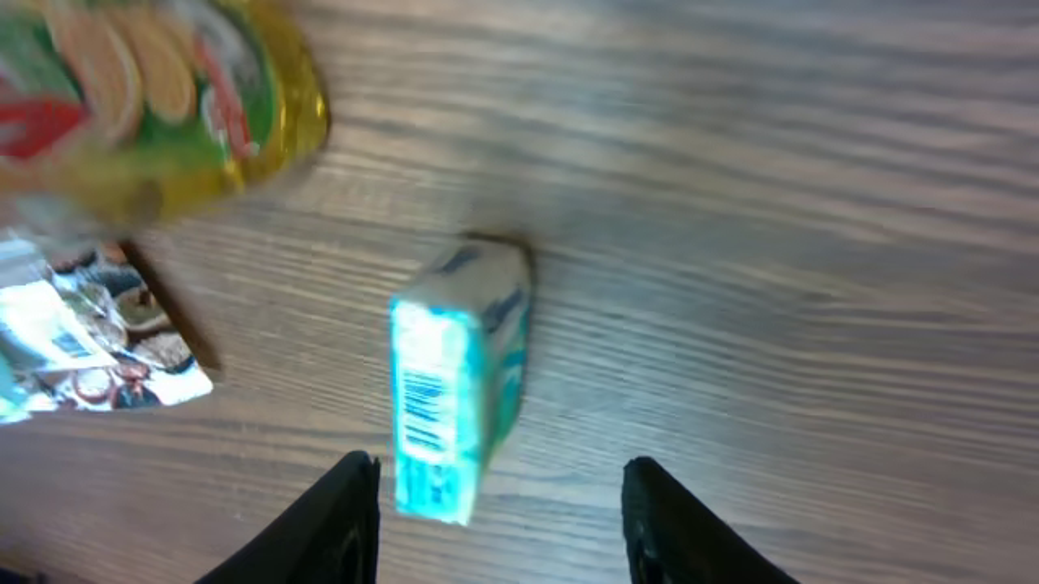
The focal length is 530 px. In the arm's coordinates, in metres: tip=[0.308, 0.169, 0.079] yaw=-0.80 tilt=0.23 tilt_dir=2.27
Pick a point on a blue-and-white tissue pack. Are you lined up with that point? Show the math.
Blue-and-white tissue pack: pixel (460, 310)
Going straight down, the gripper lands at: (576, 291)
Error right in the image ≈ -0.023 m
Error up in the image ≈ 0.014 m, ignoring height (the point only appears below the landing spot because of the viewpoint)
Image right, in the arm's axes = (cos(yaw), sin(yaw)) = (cos(-0.80), sin(-0.80)) = (0.697, -0.717)
Image up, in the arm's axes = (-sin(yaw), cos(yaw)) = (0.717, 0.697)
Move = error right * image right + error up * image up = -0.023 * (0.697, -0.717) + 0.014 * (0.717, 0.697) = (-0.006, 0.026) m
New position = tip + move = (0.308, 0.169) + (-0.006, 0.026) = (0.302, 0.195) m
Distance to move = sqrt((-0.006)^2 + 0.026^2) = 0.027 m
Lined up (within 0.02 m)? 0.027 >= 0.02, so no
